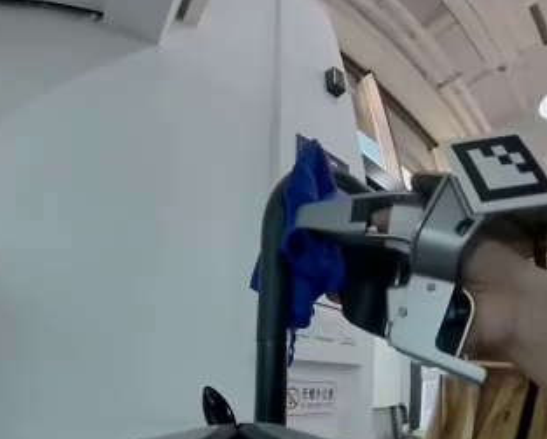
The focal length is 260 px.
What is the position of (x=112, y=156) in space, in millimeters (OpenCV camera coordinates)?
(-420, -190, 654)

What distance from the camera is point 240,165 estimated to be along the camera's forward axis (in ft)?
2.928

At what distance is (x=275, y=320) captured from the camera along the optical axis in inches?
7.70

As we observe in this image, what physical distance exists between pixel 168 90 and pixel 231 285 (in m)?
0.689

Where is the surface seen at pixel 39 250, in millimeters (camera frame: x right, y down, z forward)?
(-515, 36, 459)

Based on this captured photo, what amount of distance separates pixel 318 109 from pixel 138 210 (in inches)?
39.98

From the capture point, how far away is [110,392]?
0.415 m

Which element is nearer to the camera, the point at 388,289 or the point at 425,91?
the point at 388,289

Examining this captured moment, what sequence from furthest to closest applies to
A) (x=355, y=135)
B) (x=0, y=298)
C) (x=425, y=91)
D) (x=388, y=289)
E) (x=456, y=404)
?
(x=425, y=91) → (x=355, y=135) → (x=456, y=404) → (x=0, y=298) → (x=388, y=289)

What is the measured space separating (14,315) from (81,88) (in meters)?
0.672

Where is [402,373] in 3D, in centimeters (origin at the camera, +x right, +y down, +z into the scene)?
(89.0, 94.9, 146.5)

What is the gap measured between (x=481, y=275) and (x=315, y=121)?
1204 mm

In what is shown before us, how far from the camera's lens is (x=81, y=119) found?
644 mm

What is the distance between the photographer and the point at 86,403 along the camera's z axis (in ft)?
1.234

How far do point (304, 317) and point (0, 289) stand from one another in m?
0.624

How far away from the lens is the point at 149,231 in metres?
0.628

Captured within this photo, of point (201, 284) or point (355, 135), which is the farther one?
point (355, 135)

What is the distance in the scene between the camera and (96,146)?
641 millimetres

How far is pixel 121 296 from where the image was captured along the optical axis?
1.714 feet

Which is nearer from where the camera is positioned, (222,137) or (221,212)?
(221,212)

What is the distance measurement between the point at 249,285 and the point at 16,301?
1.914 feet

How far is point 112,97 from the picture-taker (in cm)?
73.0

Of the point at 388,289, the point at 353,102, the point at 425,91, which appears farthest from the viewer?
the point at 425,91
